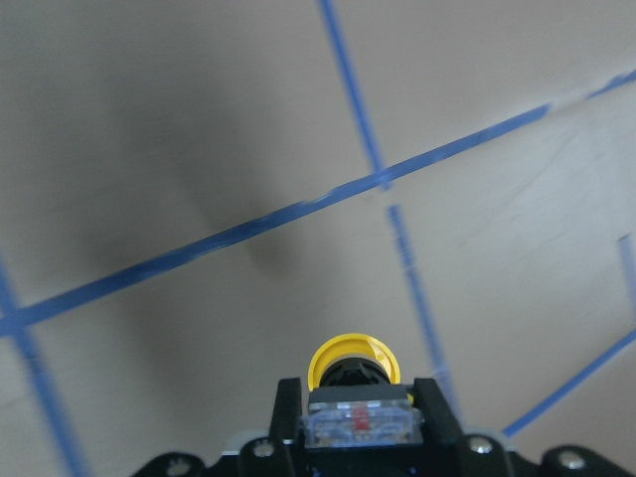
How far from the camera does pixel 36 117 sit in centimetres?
24.9

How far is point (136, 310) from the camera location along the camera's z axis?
0.883 feet

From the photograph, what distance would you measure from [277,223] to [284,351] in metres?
0.086

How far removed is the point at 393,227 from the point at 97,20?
0.229m

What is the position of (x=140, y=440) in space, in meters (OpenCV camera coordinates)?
(-0.106, 0.117, 0.270)

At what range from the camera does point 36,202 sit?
0.816 ft

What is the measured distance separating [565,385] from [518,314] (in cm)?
9.0

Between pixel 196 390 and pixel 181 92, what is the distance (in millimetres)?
182

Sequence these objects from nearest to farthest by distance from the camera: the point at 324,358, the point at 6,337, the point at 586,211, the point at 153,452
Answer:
1. the point at 324,358
2. the point at 6,337
3. the point at 153,452
4. the point at 586,211

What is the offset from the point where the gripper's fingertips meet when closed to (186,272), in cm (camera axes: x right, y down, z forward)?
(-9.4, -3.8, 12.1)

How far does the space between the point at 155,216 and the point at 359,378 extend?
0.166m

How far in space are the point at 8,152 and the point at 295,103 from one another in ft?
0.555

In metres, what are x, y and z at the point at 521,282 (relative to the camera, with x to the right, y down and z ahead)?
(0.172, 0.036, 0.395)

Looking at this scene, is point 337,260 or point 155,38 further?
point 337,260

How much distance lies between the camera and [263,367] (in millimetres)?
301

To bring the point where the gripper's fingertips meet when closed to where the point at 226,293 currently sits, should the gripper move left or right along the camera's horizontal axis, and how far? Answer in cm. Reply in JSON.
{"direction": "left", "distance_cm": 7.2}

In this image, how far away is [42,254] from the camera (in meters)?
0.250

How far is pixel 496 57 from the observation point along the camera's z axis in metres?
0.383

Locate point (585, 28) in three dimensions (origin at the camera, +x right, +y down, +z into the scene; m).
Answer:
(0.247, -0.198, 0.428)

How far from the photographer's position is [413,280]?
1.147ft

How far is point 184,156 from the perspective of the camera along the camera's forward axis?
0.921 ft

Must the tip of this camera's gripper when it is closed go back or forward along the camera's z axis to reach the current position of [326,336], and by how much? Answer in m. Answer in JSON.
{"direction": "forward", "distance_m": 0.160}

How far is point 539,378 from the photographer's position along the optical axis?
0.405m

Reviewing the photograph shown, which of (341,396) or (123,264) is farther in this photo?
(123,264)

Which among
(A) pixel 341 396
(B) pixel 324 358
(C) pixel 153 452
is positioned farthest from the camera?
(C) pixel 153 452

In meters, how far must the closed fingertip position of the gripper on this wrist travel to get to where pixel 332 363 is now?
0.027

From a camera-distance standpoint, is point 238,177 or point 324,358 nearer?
point 324,358
